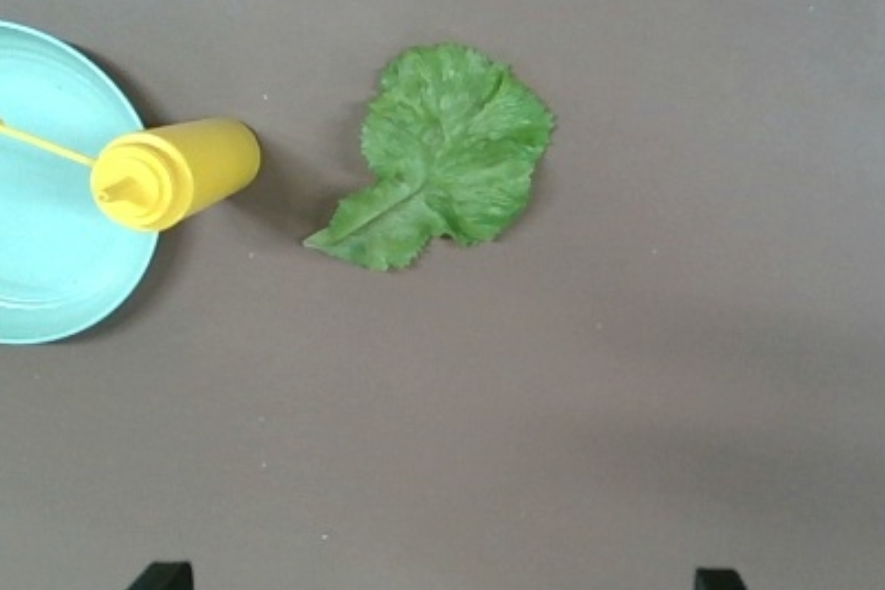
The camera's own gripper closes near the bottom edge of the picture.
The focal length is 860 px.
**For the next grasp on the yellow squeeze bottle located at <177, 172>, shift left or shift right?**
Left.

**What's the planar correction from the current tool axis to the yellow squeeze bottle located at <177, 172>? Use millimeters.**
143 mm to the left and 81 mm up.

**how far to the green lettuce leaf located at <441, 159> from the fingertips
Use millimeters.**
393 mm.

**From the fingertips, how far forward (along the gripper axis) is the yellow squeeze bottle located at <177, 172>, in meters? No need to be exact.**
0.25 m.

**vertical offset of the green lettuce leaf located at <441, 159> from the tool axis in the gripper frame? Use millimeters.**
89 mm up.

